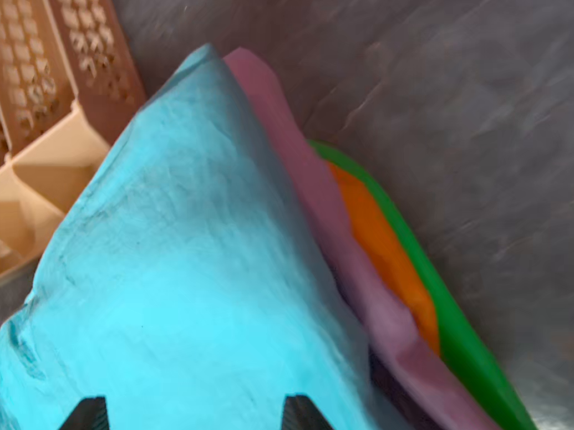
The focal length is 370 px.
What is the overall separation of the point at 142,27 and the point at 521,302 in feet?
1.12

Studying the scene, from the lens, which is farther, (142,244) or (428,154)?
(428,154)

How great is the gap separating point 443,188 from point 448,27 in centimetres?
9.5

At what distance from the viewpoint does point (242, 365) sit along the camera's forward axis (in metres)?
0.17

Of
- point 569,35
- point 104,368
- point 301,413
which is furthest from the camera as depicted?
point 569,35

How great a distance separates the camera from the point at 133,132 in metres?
0.17

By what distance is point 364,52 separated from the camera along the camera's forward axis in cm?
28.1

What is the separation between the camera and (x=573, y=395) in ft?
0.87

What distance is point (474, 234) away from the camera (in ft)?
0.89

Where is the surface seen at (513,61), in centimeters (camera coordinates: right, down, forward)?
(12.8, -8.6, 26.3)

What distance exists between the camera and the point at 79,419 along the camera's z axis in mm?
74

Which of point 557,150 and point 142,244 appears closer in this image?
point 142,244

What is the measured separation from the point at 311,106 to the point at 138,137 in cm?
15.3

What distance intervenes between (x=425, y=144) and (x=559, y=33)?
8.4 cm

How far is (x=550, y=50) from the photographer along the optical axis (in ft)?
0.85

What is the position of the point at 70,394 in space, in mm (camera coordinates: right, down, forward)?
(-124, 97, 191)

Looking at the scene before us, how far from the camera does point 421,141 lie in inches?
10.87

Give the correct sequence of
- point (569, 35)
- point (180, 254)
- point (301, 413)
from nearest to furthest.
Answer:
point (301, 413), point (180, 254), point (569, 35)

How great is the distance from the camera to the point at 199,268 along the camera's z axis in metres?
0.16

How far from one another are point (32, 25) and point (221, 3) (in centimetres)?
20.1

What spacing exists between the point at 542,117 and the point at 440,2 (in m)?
0.09

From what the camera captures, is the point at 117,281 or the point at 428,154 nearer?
the point at 117,281

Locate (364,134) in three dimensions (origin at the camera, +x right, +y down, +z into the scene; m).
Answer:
(0.050, -0.053, 0.284)
